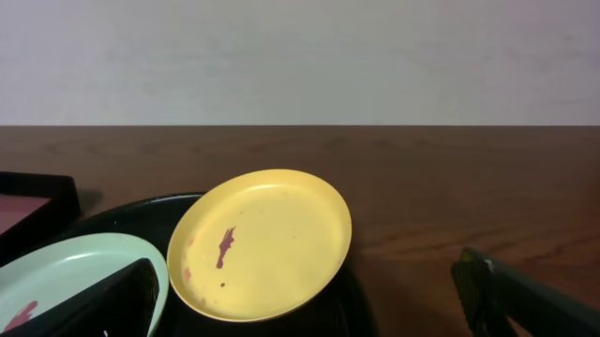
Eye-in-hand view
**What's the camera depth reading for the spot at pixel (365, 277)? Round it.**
29 cm.

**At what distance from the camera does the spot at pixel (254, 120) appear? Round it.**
62 cm.

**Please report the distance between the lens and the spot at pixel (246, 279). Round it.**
29 cm.

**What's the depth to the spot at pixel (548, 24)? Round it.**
49 cm.

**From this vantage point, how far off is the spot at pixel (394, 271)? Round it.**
30 cm.

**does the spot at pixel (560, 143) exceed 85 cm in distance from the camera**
No.

